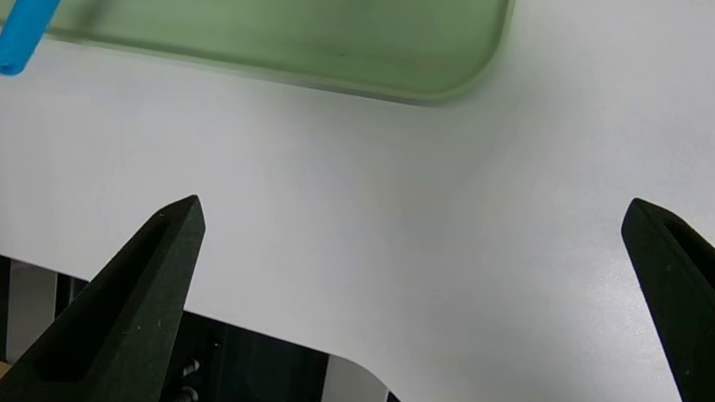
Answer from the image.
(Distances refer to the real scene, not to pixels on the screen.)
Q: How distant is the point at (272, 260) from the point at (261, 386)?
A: roughly 201 mm
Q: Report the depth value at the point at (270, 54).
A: roughly 290 mm
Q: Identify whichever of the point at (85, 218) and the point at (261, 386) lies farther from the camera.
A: the point at (261, 386)
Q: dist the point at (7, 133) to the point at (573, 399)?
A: roughly 363 mm
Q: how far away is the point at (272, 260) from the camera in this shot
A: roughly 304 mm
